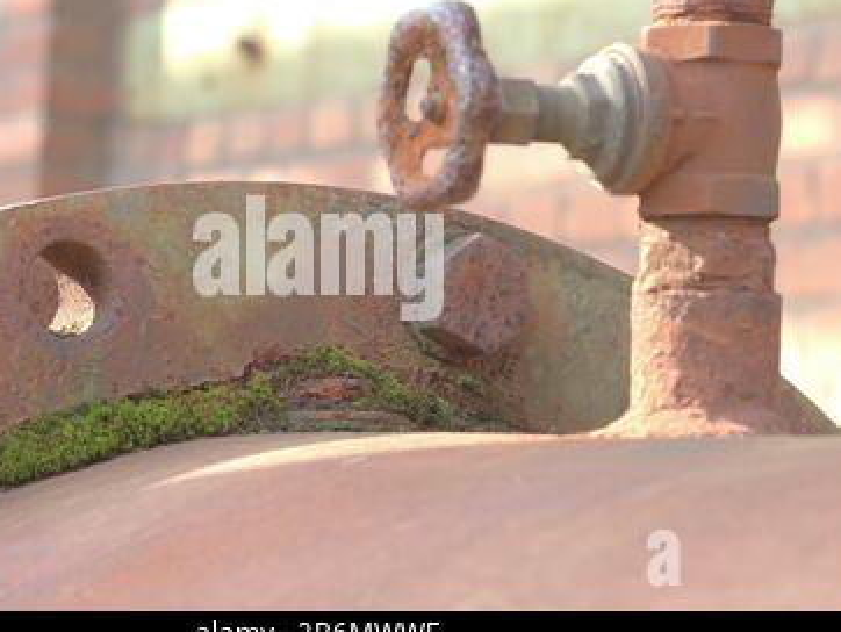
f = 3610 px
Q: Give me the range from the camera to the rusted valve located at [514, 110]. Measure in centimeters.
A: The camera is 110 cm from the rusted valve located at [514, 110].
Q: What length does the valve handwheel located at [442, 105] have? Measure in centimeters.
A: I make the valve handwheel located at [442, 105] about 6 cm.
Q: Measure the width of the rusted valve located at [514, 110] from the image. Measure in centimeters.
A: I'd put it at 6 cm.
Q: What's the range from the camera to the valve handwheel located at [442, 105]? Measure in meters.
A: About 1.10 m from the camera.
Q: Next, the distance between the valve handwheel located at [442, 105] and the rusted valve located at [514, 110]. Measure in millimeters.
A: That's roughly 22 mm.
